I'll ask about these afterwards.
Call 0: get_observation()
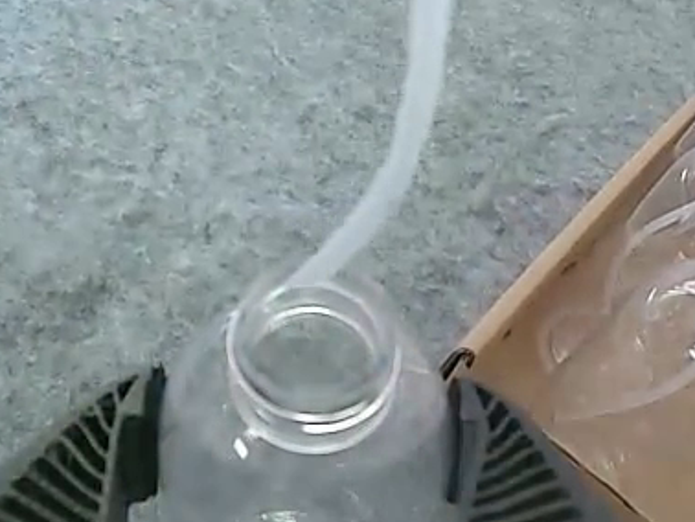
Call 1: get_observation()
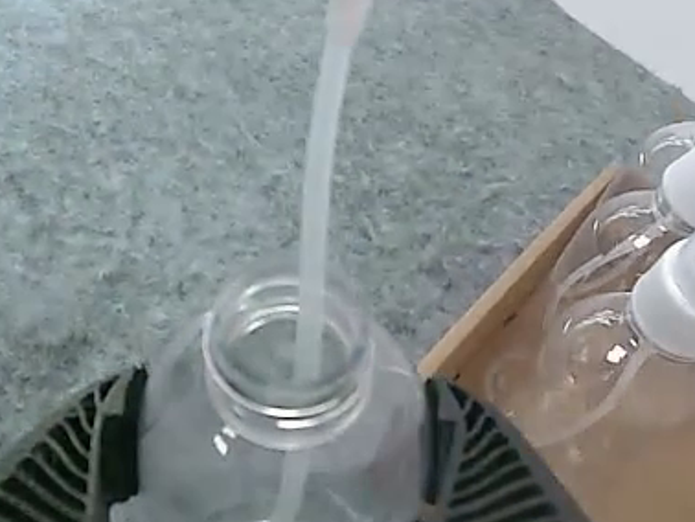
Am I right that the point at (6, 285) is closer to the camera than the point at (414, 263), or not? yes
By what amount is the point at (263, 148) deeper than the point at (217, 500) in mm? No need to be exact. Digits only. 229
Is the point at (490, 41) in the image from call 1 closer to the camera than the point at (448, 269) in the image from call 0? no
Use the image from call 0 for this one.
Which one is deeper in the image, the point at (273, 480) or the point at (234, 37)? point at (234, 37)
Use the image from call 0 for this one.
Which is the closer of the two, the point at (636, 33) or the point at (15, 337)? point at (15, 337)
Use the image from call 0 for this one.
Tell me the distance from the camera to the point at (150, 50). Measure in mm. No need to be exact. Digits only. 322
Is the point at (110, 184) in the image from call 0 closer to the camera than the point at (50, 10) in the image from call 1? yes
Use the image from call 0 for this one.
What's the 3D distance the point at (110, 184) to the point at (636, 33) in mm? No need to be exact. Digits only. 289
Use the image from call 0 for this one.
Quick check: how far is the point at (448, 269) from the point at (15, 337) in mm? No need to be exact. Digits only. 159
